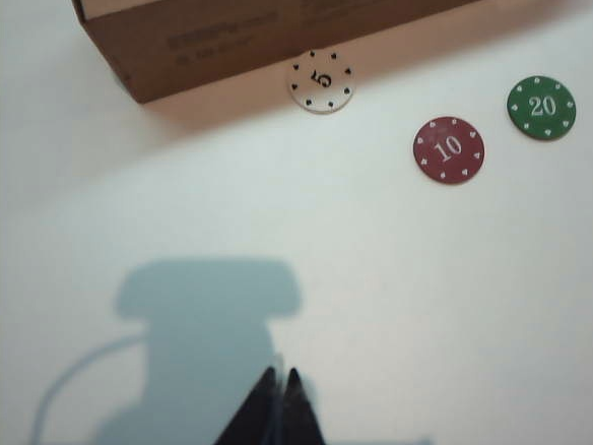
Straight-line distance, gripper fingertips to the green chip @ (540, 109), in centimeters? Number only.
23.3
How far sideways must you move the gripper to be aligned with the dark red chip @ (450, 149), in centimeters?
right: 7.7
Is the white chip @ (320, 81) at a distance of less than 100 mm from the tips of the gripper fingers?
No.
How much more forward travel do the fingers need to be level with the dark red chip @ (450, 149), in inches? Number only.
6.8
